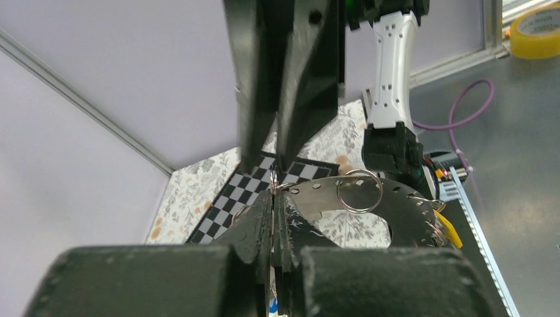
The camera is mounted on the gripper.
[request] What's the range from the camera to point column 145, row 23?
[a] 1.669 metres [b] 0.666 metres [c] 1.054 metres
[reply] [b]
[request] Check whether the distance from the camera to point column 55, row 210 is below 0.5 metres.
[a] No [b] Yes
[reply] [a]
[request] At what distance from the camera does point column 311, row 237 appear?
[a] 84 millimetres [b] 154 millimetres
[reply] [a]
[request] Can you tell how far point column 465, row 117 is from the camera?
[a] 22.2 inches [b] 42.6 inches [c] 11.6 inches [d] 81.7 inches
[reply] [a]
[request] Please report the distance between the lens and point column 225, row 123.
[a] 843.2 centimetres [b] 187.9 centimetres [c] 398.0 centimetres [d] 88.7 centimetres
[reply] [d]
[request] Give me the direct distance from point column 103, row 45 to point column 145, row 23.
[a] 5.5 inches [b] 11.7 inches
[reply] [a]
